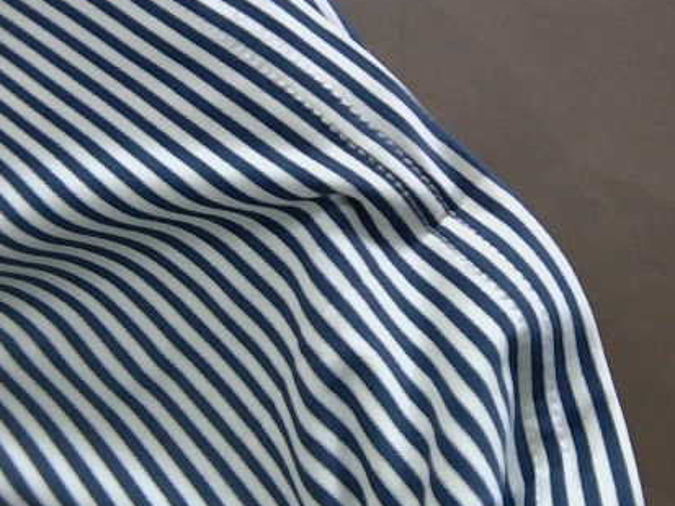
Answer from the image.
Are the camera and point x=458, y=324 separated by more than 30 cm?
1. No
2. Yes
1
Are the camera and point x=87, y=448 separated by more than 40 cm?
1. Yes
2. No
2
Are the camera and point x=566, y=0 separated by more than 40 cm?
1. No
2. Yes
1
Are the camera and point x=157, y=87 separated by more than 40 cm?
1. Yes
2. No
2
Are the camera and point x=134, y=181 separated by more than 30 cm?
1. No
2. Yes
1
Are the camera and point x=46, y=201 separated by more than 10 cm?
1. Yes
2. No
1
